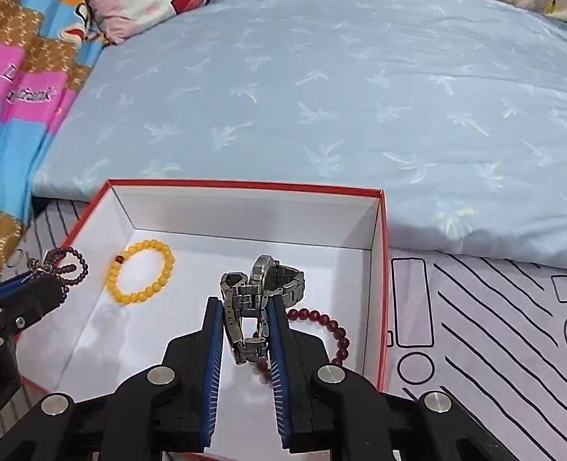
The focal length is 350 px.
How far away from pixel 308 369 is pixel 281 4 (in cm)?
81.1

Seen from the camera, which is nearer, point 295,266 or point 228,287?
point 228,287

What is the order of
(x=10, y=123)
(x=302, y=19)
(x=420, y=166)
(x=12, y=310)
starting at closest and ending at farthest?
1. (x=12, y=310)
2. (x=420, y=166)
3. (x=10, y=123)
4. (x=302, y=19)

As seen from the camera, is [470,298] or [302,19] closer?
[470,298]

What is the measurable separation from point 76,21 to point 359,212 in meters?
0.69

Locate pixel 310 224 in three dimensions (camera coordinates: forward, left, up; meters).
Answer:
(0.271, -0.021, 0.005)

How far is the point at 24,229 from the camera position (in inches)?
13.31

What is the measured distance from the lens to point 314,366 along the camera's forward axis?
0.270ft

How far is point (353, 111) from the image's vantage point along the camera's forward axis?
1.176 ft

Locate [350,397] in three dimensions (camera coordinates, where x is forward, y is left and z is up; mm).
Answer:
(68, -15, -35)

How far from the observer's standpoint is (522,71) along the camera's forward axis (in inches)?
17.27

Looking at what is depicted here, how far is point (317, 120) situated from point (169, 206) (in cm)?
17.5

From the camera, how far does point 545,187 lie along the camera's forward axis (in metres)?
0.27

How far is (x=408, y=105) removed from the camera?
0.36 meters

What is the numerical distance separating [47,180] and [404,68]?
0.48 metres

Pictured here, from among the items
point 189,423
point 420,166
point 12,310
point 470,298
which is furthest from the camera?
point 420,166

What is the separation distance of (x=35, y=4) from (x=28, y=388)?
68.3cm

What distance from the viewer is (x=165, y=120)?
376 mm

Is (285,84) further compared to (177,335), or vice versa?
(285,84)

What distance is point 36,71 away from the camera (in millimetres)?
436

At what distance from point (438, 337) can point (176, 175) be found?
0.856ft

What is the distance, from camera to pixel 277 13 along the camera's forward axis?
0.63m

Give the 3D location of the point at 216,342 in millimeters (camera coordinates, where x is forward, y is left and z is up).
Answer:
(92, 18, -31)
